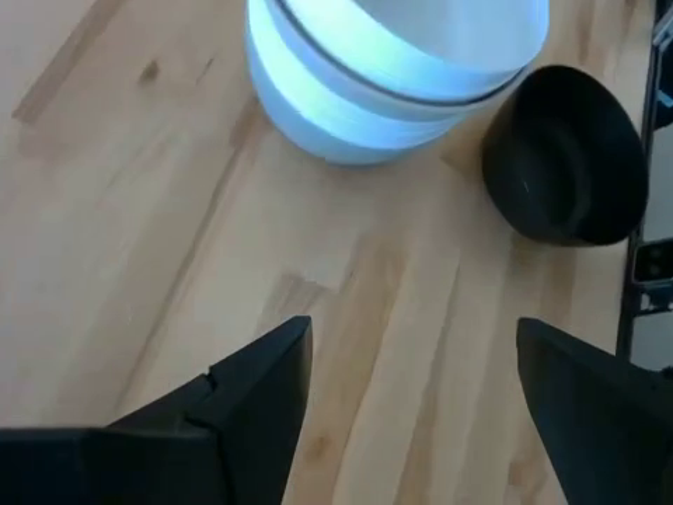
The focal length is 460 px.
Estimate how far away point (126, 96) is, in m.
0.29
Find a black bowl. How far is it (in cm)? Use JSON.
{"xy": [567, 155], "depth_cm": 45.7}
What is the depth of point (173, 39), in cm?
31.0
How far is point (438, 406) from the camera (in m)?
0.35
